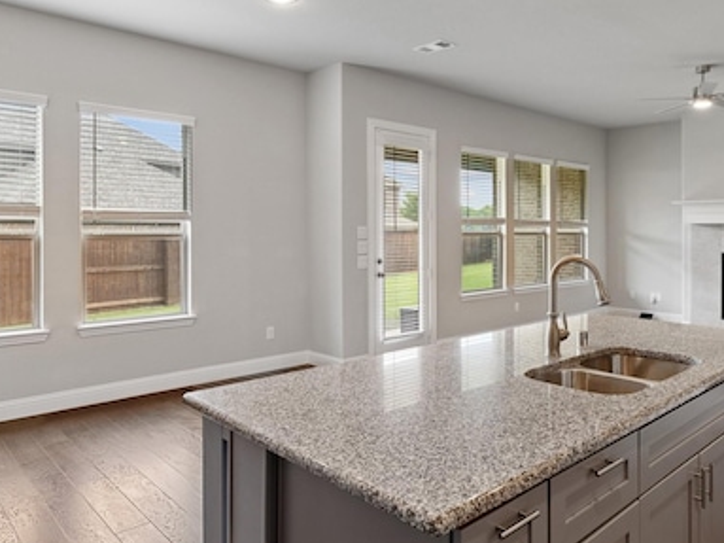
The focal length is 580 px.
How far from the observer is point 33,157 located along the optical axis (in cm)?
432

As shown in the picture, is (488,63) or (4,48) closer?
(4,48)

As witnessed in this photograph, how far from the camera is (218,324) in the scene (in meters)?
5.22

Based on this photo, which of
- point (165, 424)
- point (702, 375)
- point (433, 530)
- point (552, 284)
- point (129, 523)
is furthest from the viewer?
point (165, 424)

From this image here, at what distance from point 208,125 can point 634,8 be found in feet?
11.4

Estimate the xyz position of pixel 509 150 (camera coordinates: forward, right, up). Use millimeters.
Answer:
(6978, 1817, 1484)

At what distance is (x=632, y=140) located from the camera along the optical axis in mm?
8245

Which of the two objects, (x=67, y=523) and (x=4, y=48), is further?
(x=4, y=48)

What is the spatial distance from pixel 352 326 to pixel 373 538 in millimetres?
4247

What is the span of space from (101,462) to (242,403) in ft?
7.49

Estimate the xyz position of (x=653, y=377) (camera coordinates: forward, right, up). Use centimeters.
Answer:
(222, 114, -41)

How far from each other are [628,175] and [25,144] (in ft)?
24.6

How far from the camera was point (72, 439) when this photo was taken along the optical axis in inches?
153

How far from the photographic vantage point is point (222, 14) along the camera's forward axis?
4.19 metres

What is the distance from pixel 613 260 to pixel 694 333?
6.46 metres

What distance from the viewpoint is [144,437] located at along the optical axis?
387 centimetres

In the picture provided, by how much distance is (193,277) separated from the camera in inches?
199

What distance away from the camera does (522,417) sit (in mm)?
1466

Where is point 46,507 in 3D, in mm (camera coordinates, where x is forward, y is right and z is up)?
(2965, -1485, -1117)

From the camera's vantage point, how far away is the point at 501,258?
7.00 meters

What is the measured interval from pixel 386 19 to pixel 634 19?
1.81 m

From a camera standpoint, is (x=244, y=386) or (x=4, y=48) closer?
(x=244, y=386)

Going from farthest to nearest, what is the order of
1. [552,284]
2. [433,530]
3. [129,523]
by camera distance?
[129,523] → [552,284] → [433,530]
